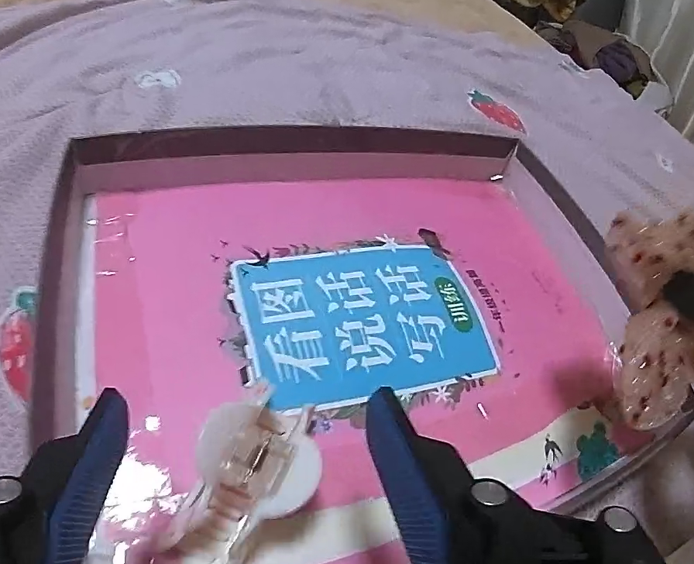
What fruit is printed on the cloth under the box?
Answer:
Red strawberries
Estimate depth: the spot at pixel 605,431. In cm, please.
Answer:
22.7
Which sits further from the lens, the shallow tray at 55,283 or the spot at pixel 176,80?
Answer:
spot at pixel 176,80
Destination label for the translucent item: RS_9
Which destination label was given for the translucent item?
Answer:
The translucent item's destination label is RS_9.
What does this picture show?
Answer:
A gripper is held over a shallow box with a pink Chinese-language book cover in it, resting on a pale cloth, with a translucent item with white round parts in front and a spotted item at the right.
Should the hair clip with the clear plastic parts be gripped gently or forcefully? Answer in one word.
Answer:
Gently
